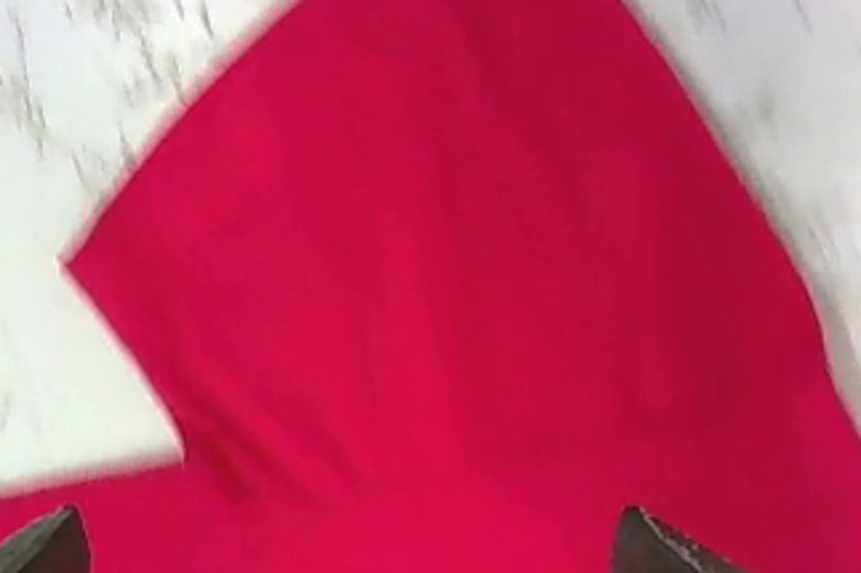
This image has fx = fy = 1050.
### How far to the left or right of where the gripper is pointing is the cloth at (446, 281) in meters? Return JSON. Positive means right.
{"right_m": 0.028}

### If the end effector travels 0.3 m straight along where it's pointed, does it stop short of the cloth? Return JSON.
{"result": false}

